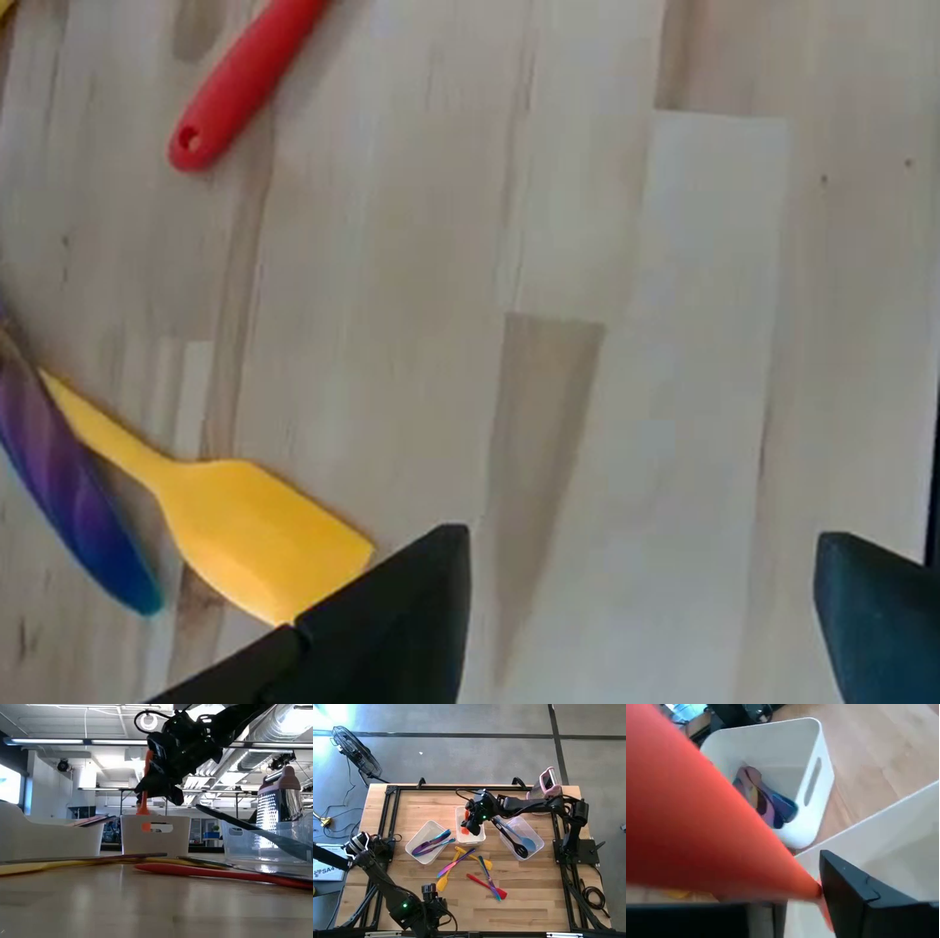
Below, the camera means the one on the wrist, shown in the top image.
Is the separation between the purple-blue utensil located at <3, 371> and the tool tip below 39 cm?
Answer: Yes
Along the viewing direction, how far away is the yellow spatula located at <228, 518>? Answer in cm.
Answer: Around 23.7 cm
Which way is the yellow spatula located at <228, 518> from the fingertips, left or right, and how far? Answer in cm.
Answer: Left: 11.5 cm
